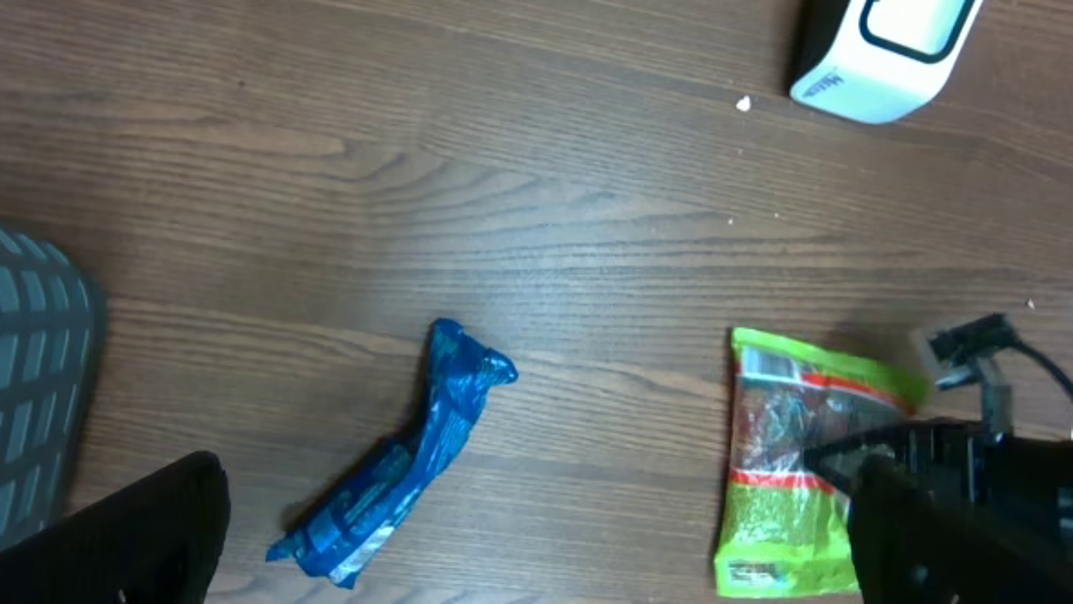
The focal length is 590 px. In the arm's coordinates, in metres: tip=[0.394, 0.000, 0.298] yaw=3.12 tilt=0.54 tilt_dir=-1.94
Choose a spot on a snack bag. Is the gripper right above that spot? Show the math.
Snack bag: at (815, 395)
Where the gripper would land: (443, 353)
Gap right in the picture ≈ 0.276 m
Gap up in the picture ≈ -0.036 m
Picture right, in the arm's axes = (cos(yaw), sin(yaw)) = (cos(3.12), sin(3.12)) = (-1.000, 0.022)
Picture up, in the arm's axes = (-sin(yaw), cos(yaw)) = (-0.022, -1.000)
Move = gap right * picture right + gap up * picture up = 0.276 * (-1.000, 0.022) + (-0.036) * (-0.022, -1.000) = (-0.275, 0.042) m
Target = tip + move = (0.394, 0.000) + (-0.275, 0.042) = (0.119, 0.042) m
Distance to move = sqrt((-0.275)^2 + 0.042^2) = 0.278 m
Lined up (within 0.02 m)? 0.278 >= 0.02, so no
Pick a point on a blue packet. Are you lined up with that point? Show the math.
Blue packet: at (335, 541)
Where the gripper would land: (443, 353)
Gap right in the picture ≈ -0.062 m
Gap up in the picture ≈ -0.108 m
Picture right, in the arm's axes = (cos(yaw), sin(yaw)) = (cos(3.12), sin(3.12)) = (-1.000, 0.022)
Picture up, in the arm's axes = (-sin(yaw), cos(yaw)) = (-0.022, -1.000)
Move = gap right * picture right + gap up * picture up = -0.062 * (-1.000, 0.022) + (-0.108) * (-0.022, -1.000) = (0.064, 0.107) m
Target = tip + move = (0.394, 0.000) + (0.064, 0.107) = (0.458, 0.107) m
Distance to move = sqrt(0.064^2 + 0.107^2) = 0.125 m
Lined up (within 0.02 m)? 0.125 >= 0.02, so no
